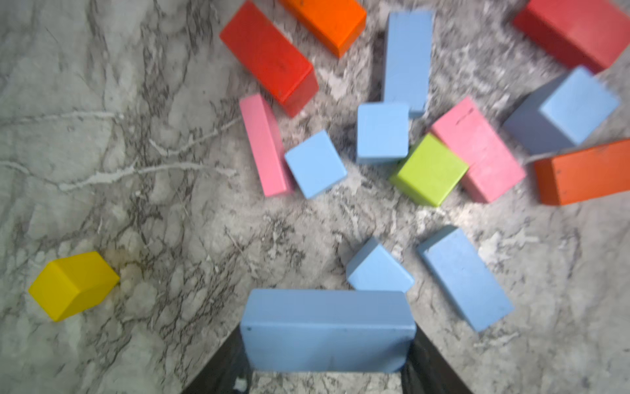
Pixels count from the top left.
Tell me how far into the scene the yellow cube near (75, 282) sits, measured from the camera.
It's about 150 mm away.

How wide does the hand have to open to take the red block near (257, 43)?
Just about 28 mm.

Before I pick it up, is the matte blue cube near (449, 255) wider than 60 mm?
No

